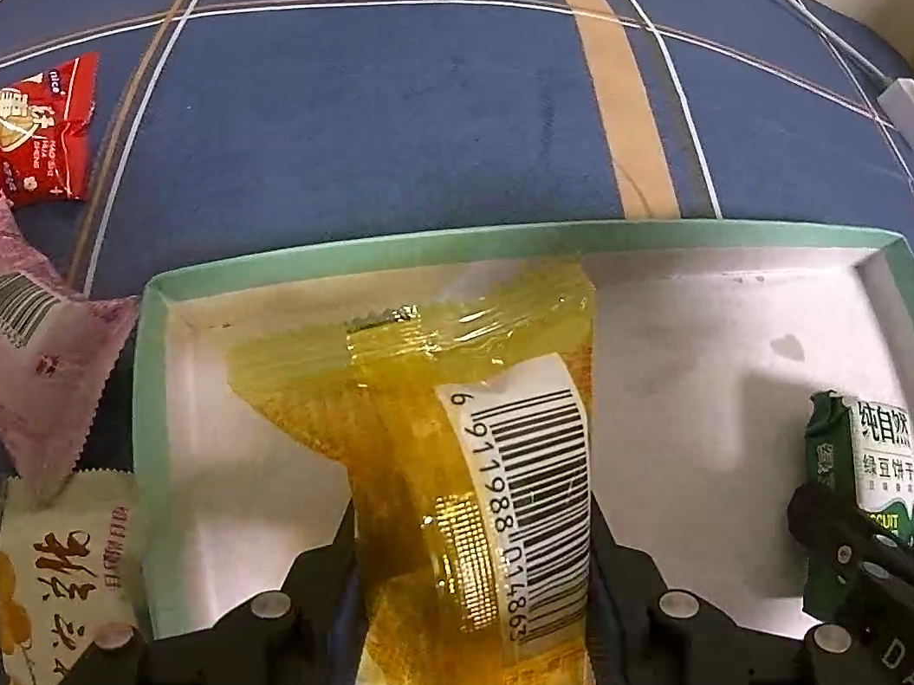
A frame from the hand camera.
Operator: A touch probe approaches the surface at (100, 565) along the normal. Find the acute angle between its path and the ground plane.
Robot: 80 degrees
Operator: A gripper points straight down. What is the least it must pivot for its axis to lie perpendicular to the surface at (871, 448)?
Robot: 4 degrees
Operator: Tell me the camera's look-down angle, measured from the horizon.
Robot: 67 degrees
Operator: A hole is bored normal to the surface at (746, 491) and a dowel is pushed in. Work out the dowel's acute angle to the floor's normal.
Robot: 0 degrees
